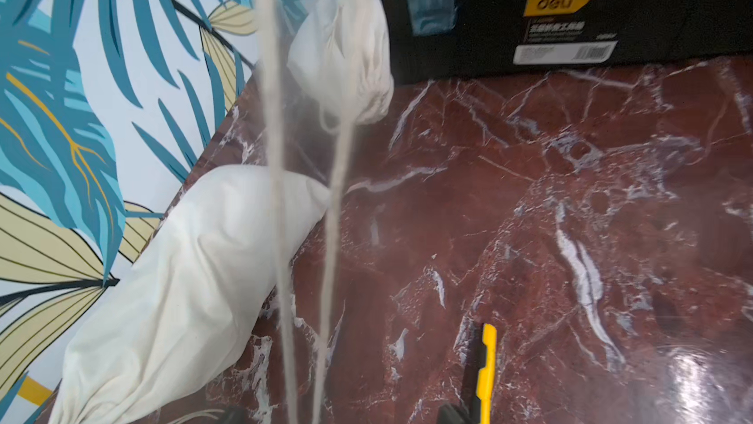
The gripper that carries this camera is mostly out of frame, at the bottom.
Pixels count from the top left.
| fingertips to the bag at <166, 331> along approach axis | 113 millimeters |
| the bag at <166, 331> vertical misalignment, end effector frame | Down: 67 millimeters |
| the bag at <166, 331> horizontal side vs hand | Left |
